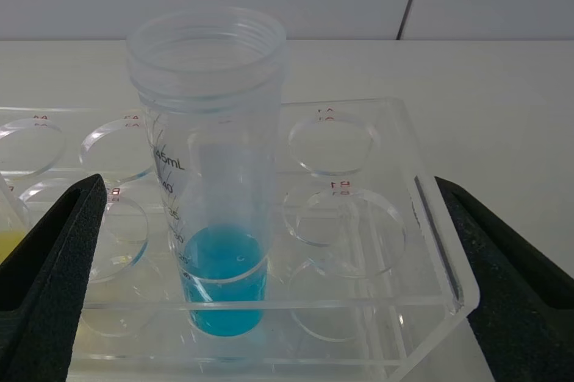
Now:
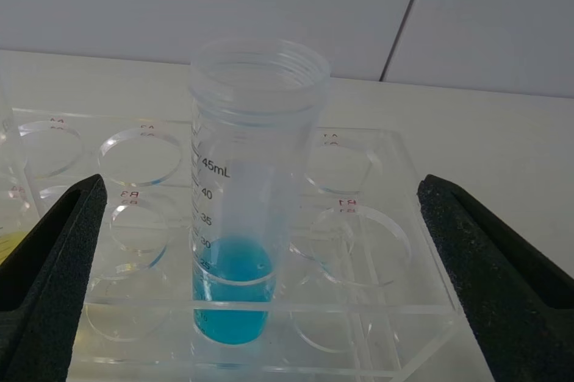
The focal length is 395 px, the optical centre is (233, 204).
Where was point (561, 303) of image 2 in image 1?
on the gripper
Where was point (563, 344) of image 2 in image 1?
on the gripper
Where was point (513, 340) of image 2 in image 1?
on the gripper
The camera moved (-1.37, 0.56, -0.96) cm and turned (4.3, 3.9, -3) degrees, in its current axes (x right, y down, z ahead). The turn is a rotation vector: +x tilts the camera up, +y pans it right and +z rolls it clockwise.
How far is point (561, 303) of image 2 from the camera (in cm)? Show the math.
In image 1: it moves with the camera, so can't triangulate
Depth by eye ≈ 7.6 cm
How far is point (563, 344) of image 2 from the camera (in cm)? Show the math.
In image 1: it moves with the camera, so can't triangulate
Depth by eye ≈ 6.5 cm
